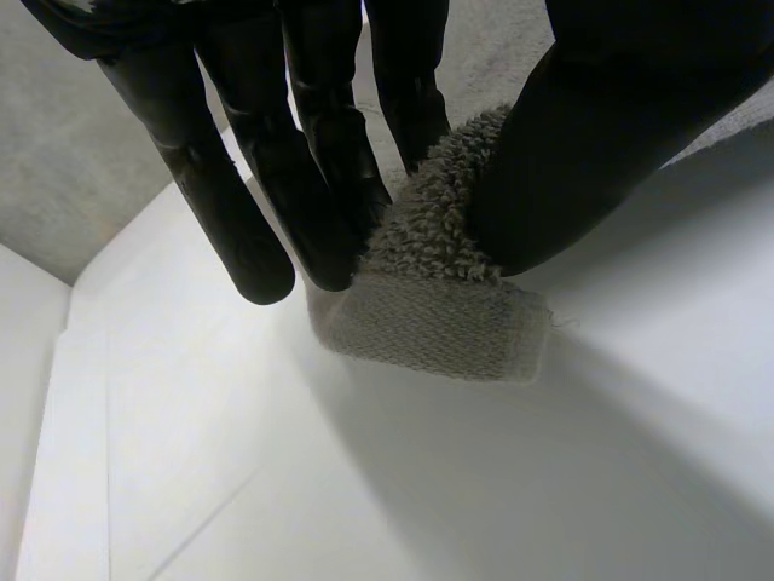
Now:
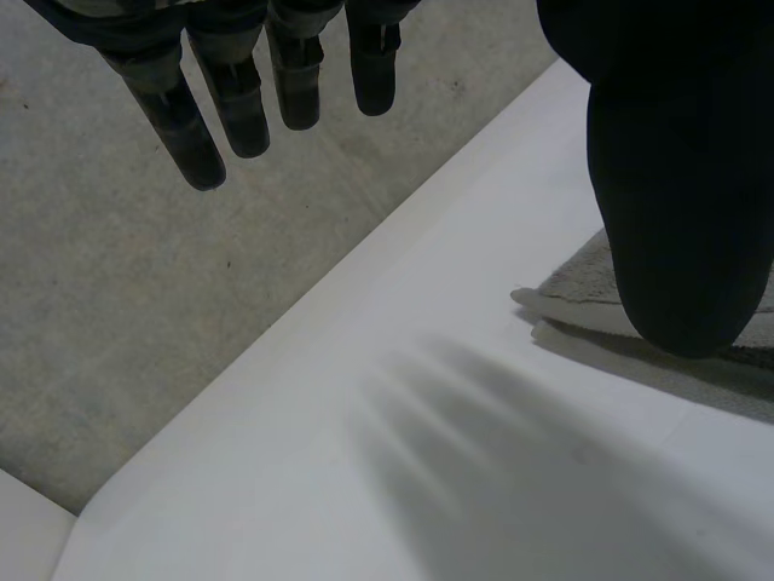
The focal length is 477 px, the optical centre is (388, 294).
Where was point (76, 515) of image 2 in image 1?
[71, 285]
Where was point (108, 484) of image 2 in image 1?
[97, 258]
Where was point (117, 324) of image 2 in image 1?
[86, 91]
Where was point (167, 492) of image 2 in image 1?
[175, 235]
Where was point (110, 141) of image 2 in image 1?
out of view
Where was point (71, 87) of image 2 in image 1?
out of view
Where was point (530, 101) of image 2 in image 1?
out of view
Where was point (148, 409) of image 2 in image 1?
[128, 187]
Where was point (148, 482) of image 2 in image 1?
[147, 239]
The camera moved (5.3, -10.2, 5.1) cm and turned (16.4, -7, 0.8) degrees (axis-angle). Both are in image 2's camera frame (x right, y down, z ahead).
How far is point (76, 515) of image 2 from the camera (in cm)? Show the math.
Match in image 1: (71, 285)
Lens distortion: small
With the camera's turn undone = (71, 285) rotated by (-16.4, 7, -0.8) degrees = (141, 424)
Shift in y = 424 - 515 = -91 px
Pixels from centre = 424 - 294 = 130 px
Depth = (focal length * move down - pixels from centre * move ahead) / shift = (477 * (-10.2) - 130 * 5.1) / (-91) = (-4865.4 - 663) / (-91) = -5528.4 / (-91) = 60.8 cm
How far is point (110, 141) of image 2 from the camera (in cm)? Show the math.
Match in image 1: out of view, so can't triangulate
Depth: about 55.6 cm
